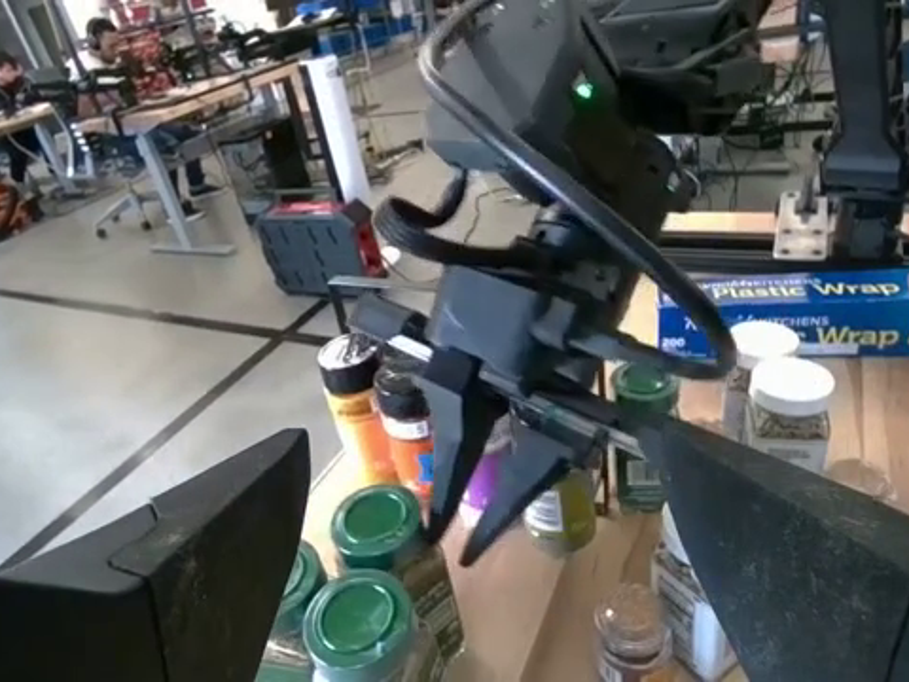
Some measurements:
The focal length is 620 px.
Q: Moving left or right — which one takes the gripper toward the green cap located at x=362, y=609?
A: left
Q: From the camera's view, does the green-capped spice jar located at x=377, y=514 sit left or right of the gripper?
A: left
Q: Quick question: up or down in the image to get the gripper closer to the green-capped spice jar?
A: down
